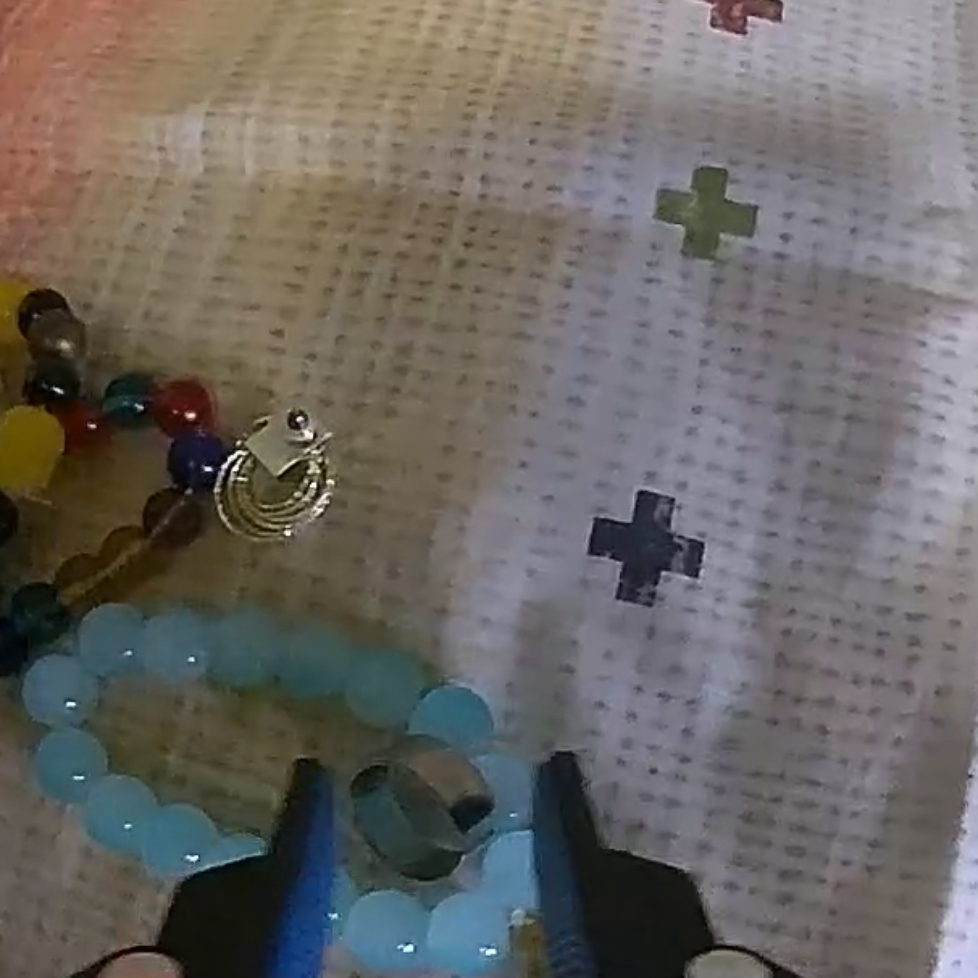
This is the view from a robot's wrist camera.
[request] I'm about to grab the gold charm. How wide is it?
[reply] roughly 21mm
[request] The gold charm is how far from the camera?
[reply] roughly 150mm
